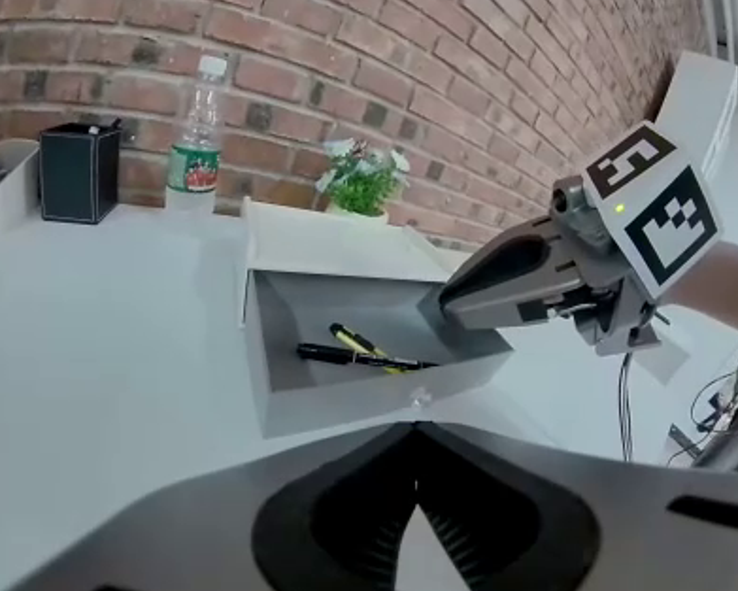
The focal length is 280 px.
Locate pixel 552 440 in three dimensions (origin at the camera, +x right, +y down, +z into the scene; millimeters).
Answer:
(188, 158, 248)

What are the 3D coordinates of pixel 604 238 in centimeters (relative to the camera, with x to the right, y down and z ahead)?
(13.7, -3.2, 13.2)

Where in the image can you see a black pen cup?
[78,170]

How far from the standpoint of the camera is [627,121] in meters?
0.729

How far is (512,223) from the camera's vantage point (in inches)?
31.34

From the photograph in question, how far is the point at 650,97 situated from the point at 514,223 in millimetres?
950

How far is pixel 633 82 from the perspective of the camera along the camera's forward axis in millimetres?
613

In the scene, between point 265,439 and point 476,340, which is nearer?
point 265,439

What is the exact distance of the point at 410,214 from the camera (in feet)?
2.060

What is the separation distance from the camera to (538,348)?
40.5cm

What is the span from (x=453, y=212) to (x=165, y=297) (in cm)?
62.6

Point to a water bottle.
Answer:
(197,140)

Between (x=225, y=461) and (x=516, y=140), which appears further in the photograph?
(x=516, y=140)

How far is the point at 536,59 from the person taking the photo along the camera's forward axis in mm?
479

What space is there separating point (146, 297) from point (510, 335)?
1.558 feet

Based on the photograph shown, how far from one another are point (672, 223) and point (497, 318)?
12.3 centimetres

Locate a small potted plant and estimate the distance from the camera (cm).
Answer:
[359,180], 40.9 cm

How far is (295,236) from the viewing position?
29.1 cm

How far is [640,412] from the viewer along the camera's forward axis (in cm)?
32.5

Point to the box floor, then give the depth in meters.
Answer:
(291, 321), 0.279 meters

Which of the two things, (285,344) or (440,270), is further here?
(440,270)
